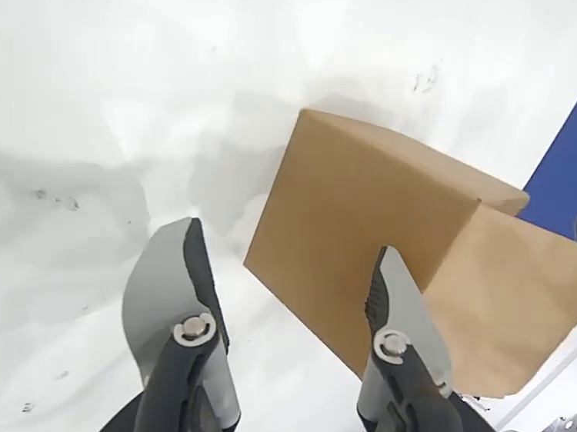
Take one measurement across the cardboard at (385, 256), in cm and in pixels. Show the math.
True span ≈ 14.1 cm
Edges: (267, 201), (561, 339)
Span in pixels = √((561 − 267)² + (339 − 201)²) = 325 px
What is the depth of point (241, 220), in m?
0.166
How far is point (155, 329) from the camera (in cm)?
9.2
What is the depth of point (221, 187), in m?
0.147
